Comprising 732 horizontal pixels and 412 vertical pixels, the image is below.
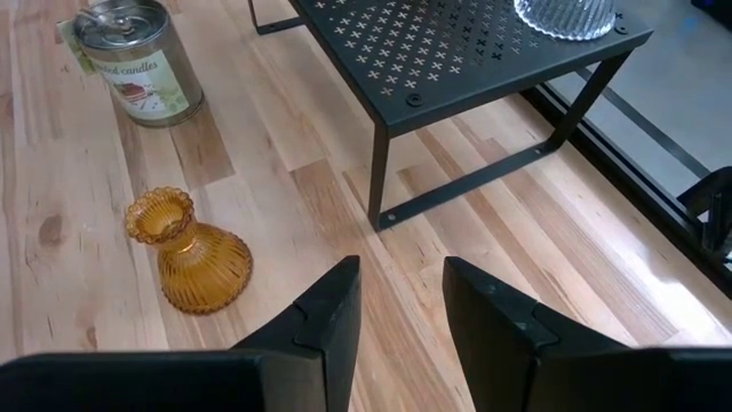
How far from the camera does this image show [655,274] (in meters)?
0.306

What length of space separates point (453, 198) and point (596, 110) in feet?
5.115

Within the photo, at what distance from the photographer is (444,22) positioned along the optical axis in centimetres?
24.9

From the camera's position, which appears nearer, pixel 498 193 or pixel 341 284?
pixel 341 284

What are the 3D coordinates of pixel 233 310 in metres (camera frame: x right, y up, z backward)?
(-0.103, -0.076, -0.274)

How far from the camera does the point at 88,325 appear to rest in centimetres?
26.3

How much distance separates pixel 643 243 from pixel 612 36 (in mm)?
178

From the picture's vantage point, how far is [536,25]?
0.249 meters

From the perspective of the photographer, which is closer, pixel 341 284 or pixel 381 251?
pixel 341 284

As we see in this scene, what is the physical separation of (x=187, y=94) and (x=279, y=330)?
36.2 cm

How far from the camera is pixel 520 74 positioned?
22.6 centimetres

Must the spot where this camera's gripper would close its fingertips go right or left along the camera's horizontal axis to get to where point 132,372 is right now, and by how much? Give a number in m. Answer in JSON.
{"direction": "left", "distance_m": 0.033}

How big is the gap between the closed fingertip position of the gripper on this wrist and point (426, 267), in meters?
0.196

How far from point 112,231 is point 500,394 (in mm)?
334

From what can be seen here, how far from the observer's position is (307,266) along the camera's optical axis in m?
0.295

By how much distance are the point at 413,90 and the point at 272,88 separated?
23.8 cm

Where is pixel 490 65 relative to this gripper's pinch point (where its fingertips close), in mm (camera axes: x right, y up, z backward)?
(61, 106, -119)

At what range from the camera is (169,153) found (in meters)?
0.348

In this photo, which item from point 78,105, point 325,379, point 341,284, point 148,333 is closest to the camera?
point 325,379

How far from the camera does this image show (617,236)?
1.061 feet

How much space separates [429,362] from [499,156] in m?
0.207

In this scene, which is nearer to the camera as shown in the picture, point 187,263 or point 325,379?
point 325,379

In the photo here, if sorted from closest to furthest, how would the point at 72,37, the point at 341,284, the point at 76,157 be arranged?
the point at 341,284 → the point at 72,37 → the point at 76,157

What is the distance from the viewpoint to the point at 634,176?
336 millimetres

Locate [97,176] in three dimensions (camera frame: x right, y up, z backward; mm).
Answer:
(-248, 28, -331)

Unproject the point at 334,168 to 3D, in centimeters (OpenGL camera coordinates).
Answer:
(-3.6, 3.6, -34.7)

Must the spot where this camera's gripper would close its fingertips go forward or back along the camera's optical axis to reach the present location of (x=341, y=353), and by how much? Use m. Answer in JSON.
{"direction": "back", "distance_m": 0.037}
